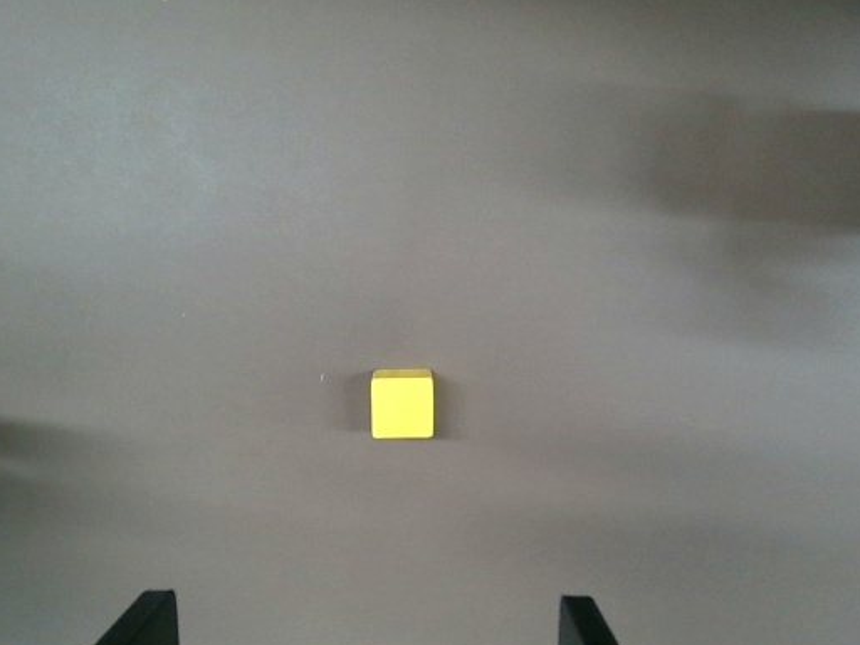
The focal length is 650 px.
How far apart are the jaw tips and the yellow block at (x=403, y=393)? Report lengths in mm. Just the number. 360
